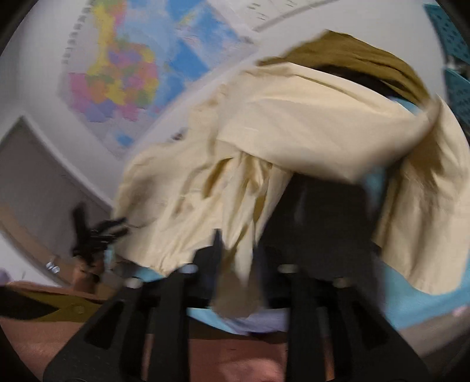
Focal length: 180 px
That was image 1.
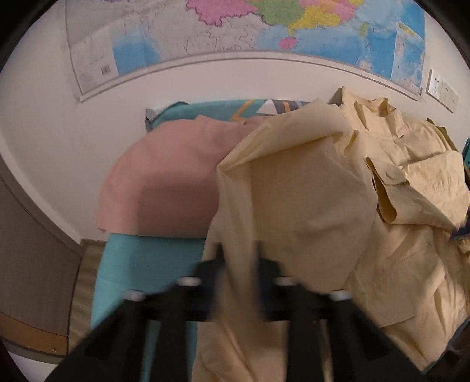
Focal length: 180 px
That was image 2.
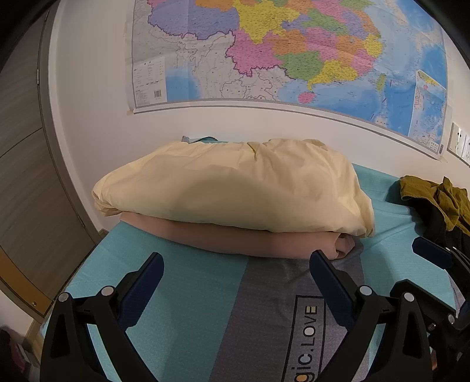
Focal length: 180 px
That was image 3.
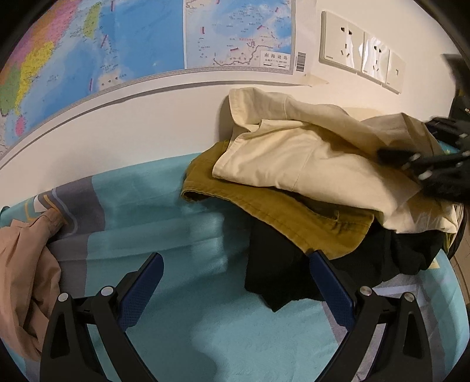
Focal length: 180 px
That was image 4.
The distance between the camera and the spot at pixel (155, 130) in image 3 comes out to 47.0 cm.
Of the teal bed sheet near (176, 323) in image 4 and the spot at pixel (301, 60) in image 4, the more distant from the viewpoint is the spot at pixel (301, 60) in image 4.
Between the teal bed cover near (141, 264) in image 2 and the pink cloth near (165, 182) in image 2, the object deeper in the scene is the pink cloth.
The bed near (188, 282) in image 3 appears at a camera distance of 21.4 cm.
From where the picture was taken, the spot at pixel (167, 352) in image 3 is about 13.8 cm away.
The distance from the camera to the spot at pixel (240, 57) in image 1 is 40.4 cm.
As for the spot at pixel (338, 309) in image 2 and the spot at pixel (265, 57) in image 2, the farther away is the spot at pixel (265, 57) in image 2.
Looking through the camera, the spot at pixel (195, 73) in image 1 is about 46.4 cm away.
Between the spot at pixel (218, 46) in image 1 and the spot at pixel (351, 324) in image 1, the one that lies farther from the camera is the spot at pixel (218, 46) in image 1.
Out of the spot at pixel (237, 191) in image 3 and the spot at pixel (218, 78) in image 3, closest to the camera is the spot at pixel (237, 191) in image 3.
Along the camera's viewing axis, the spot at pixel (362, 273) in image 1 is 13.1 cm out.
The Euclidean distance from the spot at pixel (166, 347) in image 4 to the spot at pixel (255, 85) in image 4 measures 29.7 cm.
